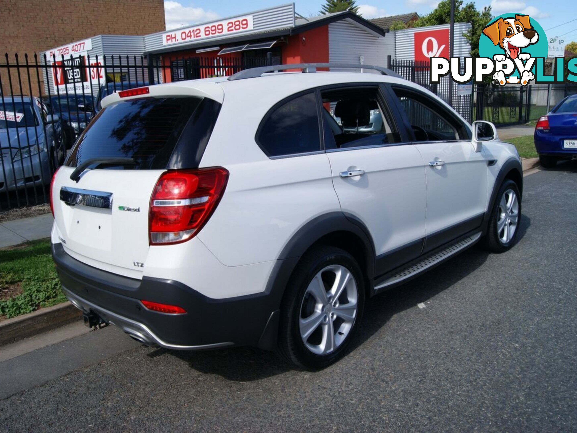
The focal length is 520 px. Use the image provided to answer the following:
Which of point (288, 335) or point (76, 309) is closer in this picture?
point (288, 335)

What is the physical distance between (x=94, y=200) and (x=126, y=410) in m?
1.21

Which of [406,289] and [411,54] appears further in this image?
[411,54]

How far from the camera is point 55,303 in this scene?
4.22 metres

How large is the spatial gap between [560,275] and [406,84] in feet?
7.68

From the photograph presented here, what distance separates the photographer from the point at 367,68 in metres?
4.22

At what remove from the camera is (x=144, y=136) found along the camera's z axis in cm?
297

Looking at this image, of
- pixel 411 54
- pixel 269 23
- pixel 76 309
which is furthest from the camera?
pixel 411 54

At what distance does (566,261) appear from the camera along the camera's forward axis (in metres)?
5.21

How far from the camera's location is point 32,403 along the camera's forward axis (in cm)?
311

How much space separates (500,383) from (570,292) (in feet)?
5.84

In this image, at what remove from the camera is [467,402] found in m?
2.88

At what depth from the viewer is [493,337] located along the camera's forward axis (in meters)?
3.65

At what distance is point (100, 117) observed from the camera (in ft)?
11.5

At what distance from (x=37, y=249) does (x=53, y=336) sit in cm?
187

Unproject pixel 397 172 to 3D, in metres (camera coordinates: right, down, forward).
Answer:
(0.78, -0.32, 3.72)

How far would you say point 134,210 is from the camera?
273 cm

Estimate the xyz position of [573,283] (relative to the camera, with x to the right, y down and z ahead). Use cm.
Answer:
(253, 60, 460)

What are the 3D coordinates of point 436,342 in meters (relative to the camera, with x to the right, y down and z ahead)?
(1.03, 0.88, 3.61)

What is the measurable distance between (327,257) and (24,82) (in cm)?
3075

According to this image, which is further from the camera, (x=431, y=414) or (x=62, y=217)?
(x=62, y=217)

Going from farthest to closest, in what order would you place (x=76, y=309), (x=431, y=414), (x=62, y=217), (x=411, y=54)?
(x=411, y=54), (x=76, y=309), (x=62, y=217), (x=431, y=414)

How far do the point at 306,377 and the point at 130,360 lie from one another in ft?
4.02
